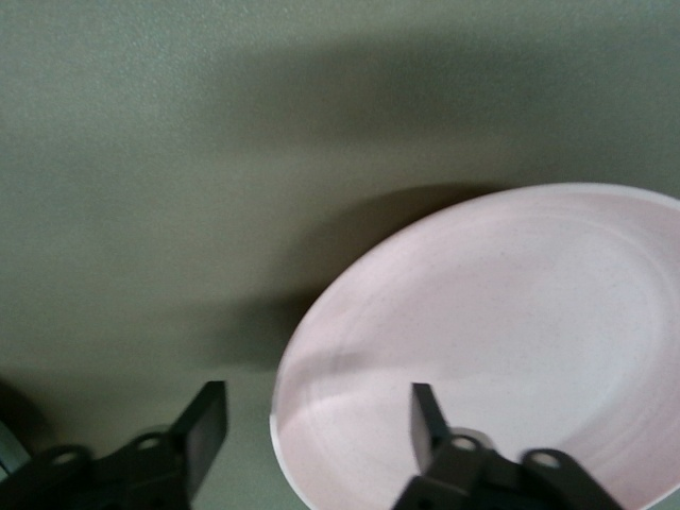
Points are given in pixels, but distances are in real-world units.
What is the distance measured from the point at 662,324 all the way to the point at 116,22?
9.28 inches

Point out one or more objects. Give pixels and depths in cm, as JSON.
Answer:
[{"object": "pale pink plate", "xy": [499, 340], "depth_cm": 17.8}]

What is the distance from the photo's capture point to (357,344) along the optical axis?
0.568 ft

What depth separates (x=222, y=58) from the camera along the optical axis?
0.131 metres

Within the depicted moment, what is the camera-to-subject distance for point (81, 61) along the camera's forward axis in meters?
0.129

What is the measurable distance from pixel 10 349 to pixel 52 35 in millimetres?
125

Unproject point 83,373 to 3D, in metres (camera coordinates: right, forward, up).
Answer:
(-0.113, 0.177, -0.049)

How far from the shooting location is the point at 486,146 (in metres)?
0.146

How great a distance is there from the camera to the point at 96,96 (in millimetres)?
133

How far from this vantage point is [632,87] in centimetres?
14.1

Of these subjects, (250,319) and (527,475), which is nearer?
(527,475)

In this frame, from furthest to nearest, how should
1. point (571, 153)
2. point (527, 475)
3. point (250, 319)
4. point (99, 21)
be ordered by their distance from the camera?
point (250, 319)
point (571, 153)
point (99, 21)
point (527, 475)

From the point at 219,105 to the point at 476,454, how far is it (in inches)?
5.15

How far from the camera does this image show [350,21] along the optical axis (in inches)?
5.05

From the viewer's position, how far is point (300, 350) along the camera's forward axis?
0.155 metres

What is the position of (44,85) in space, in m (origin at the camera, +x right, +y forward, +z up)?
(-0.096, 0.131, 0.056)

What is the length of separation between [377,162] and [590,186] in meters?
0.069
